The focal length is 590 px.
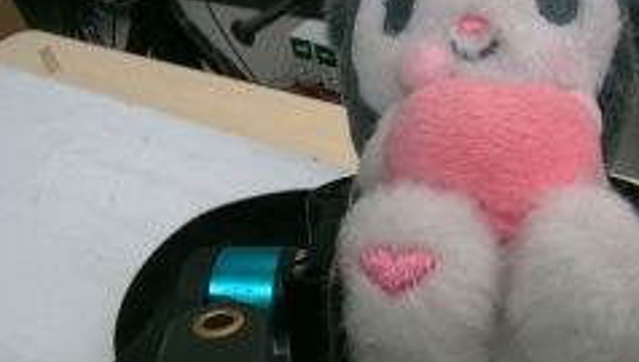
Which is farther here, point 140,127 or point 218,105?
point 218,105

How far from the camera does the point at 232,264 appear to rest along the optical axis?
8.7 cm

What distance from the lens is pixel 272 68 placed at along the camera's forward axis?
6.316 feet

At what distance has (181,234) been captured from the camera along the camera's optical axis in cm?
36.2

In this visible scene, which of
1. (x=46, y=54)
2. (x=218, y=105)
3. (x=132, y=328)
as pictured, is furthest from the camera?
(x=46, y=54)

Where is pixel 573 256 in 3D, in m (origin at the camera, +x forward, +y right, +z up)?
(0.058, 0.027, -0.008)

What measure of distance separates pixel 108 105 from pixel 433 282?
527mm

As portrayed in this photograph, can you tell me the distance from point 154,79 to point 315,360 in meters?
0.567

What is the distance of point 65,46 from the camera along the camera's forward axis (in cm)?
70.0

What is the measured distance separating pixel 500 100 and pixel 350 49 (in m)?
0.031

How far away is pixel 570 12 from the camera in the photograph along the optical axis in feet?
0.249

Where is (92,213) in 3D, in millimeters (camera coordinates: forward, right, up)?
(441, -157, -23)

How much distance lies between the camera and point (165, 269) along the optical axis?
1.177 ft

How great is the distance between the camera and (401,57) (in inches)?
3.26

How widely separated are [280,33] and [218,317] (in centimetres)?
207.8

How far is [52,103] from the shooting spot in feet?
1.866

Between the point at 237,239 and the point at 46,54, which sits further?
the point at 46,54
